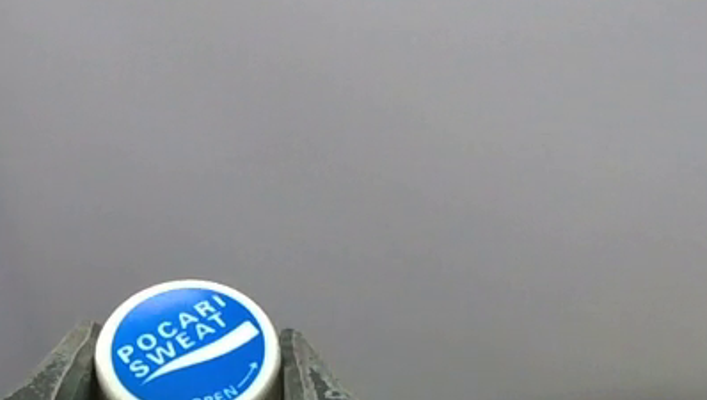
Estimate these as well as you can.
Input: I want to know how far the spot at (x=68, y=72) is from the camera. [m] Leave out the unit.
Output: 0.651
Input: Range to the spot at (x=77, y=22)? [m] Leave out the unit.
Output: 0.631
Input: From where this photo was taken, how far away is the spot at (x=615, y=95)? [m] Leave out the unit.
Output: 0.644
Input: Quick one: depth of the spot at (x=173, y=253)? [m] Leave out the unit.
Output: 0.720
Input: Does the spot at (x=441, y=260) fall at a range of less than 2 meters from the camera? True or false?
Output: True.
Input: How far do you reckon the spot at (x=173, y=253) is from the spot at (x=615, y=95)? [m] Leave out the unit.
Output: 0.405
